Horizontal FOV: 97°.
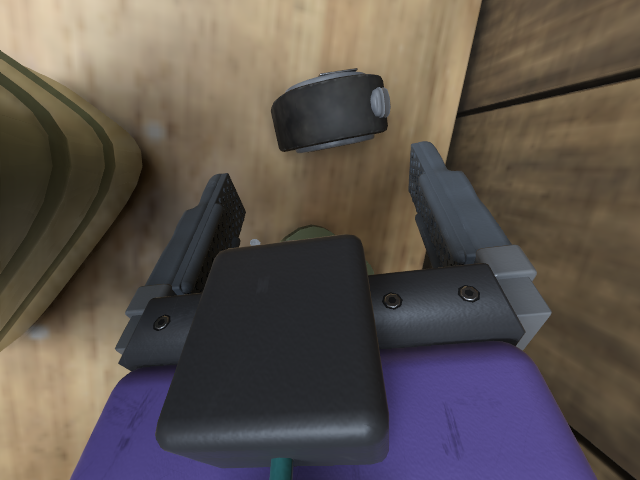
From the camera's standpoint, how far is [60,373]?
0.720ft

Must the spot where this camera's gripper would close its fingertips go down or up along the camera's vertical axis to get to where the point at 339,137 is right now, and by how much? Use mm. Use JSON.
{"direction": "up", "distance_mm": 26}

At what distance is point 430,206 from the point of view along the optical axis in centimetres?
10.9

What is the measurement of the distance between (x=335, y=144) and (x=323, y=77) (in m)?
0.035

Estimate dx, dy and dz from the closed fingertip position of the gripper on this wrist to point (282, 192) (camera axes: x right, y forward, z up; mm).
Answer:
(-30, 70, 5)

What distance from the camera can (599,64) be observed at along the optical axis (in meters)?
0.149

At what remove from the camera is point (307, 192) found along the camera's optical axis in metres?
0.229

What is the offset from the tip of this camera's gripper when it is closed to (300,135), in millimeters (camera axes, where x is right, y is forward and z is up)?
(-12, 9, 28)

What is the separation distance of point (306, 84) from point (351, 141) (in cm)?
4.0

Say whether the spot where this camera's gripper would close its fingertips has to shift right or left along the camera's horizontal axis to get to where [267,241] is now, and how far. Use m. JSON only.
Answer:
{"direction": "left", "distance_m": 0.043}

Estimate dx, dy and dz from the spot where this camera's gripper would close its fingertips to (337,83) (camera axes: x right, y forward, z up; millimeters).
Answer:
(9, -4, 51)

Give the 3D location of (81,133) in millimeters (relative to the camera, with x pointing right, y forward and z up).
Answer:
(-101, 120, 45)

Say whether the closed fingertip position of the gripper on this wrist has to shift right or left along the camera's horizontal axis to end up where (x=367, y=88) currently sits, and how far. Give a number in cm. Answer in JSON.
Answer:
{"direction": "right", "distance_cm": 2.6}

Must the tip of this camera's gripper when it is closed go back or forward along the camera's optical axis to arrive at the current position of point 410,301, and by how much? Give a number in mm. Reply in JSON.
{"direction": "back", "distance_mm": 87}

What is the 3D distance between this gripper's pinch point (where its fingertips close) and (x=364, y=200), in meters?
0.095

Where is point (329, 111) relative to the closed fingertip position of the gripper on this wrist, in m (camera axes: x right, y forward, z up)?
(0.005, 0.000, 0.038)

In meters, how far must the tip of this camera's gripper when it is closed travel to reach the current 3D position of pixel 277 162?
0.076

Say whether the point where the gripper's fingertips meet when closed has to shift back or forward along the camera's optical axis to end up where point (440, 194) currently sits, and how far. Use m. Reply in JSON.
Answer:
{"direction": "back", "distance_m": 0.046}

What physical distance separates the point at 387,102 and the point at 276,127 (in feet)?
0.245

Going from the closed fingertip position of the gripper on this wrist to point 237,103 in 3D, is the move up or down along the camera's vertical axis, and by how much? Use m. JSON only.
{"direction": "up", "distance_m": 0.065}
